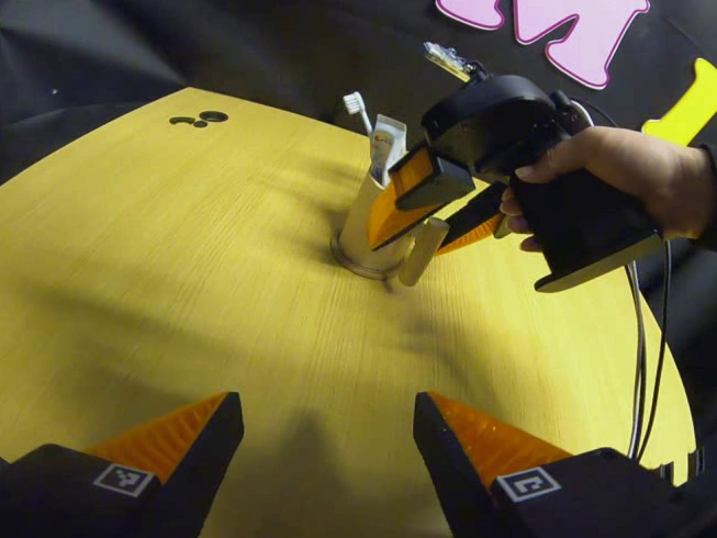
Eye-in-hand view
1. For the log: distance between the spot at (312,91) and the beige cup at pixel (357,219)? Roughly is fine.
41 centimeters
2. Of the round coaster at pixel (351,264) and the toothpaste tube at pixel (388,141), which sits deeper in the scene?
the round coaster
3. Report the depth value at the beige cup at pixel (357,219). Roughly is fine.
35 centimeters
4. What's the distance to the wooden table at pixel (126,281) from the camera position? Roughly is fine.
26 centimeters
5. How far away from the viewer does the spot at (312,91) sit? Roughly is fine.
58 centimeters
